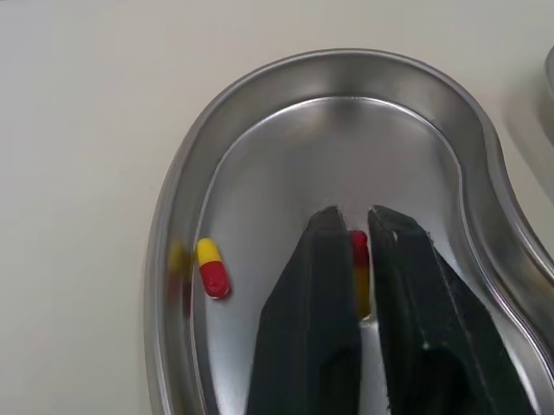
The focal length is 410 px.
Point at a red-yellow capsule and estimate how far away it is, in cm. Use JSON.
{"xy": [211, 268], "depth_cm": 12.9}
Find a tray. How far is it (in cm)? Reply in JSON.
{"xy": [353, 130], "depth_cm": 17.4}
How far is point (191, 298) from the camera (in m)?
0.128
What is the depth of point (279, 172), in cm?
16.1
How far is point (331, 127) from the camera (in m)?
0.175
